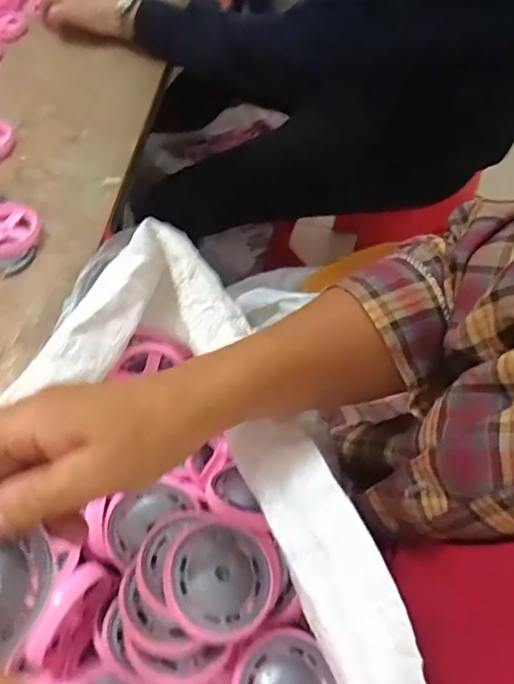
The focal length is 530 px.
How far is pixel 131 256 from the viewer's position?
0.401 m

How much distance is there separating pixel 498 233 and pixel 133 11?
574mm

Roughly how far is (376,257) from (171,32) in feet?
1.555

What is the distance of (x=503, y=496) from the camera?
0.229 metres

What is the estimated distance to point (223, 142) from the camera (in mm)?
1218

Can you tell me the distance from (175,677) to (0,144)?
20.90 inches

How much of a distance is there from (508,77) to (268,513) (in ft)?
2.444

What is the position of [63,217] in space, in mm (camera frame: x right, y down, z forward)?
(-193, -124, 515)

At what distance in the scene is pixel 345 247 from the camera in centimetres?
149.0

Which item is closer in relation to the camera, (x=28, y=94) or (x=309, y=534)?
(x=309, y=534)

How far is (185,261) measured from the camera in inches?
15.46

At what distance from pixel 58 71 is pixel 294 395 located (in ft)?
1.945

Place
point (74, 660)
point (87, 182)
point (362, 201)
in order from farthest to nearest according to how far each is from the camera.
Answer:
1. point (362, 201)
2. point (87, 182)
3. point (74, 660)

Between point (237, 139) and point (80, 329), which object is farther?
point (237, 139)

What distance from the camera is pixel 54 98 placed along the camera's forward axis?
1.988 feet

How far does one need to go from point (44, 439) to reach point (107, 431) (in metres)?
0.027

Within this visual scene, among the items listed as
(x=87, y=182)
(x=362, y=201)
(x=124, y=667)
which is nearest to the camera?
(x=124, y=667)

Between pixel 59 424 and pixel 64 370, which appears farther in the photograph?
pixel 64 370

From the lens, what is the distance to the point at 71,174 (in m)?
0.550

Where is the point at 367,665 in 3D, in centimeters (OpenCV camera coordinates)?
(4.8, 14.1, 24.1)

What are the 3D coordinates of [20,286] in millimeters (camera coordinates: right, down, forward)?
(-214, -51, 470)

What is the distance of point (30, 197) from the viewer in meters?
0.529

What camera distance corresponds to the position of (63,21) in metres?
0.681
